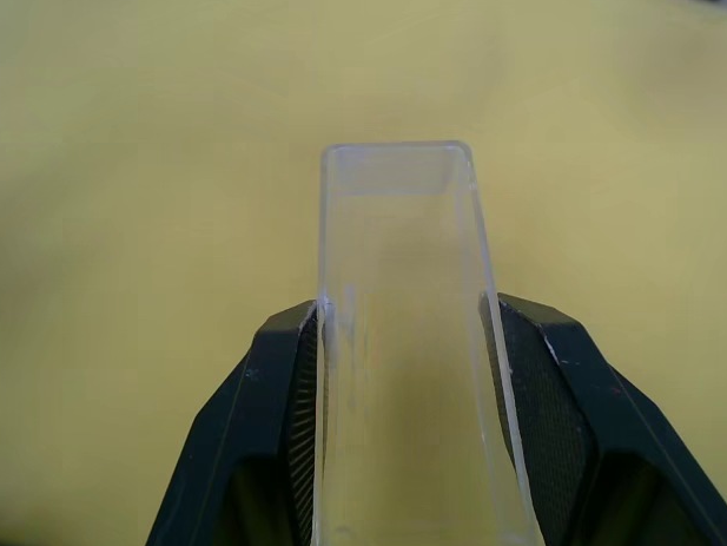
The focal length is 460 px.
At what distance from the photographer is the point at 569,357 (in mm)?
67

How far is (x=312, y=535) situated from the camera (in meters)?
0.073

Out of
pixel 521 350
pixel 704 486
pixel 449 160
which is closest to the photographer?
pixel 704 486

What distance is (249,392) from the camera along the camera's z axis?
0.065m

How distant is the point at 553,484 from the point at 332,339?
4.1 cm

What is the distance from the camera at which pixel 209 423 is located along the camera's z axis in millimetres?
63

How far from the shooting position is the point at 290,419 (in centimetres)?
6.3

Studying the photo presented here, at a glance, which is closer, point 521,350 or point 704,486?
point 704,486

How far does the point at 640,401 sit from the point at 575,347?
0.035ft

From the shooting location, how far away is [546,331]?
0.071m

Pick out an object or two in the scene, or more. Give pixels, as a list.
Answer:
- clear cover [398,346]

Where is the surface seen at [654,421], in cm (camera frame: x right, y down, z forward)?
(3.8, 2.0, 6.1)

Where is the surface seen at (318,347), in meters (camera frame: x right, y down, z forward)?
(-0.008, 0.013, 0.084)

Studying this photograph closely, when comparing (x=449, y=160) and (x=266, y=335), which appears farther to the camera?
(x=449, y=160)

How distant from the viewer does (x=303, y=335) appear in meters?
0.077

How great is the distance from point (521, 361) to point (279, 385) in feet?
0.131

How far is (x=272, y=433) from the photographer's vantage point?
2.36 inches
